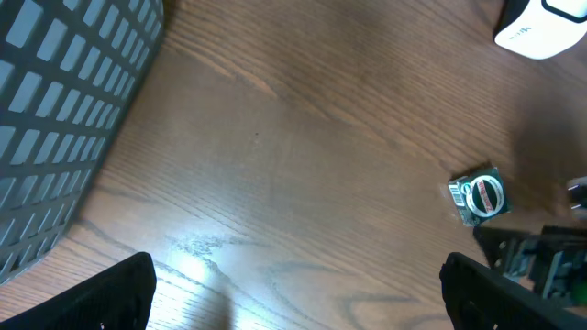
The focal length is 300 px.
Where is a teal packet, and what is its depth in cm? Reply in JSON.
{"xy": [478, 191], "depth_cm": 39.9}
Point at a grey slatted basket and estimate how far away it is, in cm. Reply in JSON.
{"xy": [80, 45], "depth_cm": 21.4}
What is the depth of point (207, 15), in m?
0.386
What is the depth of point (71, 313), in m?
0.065
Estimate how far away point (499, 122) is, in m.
0.428
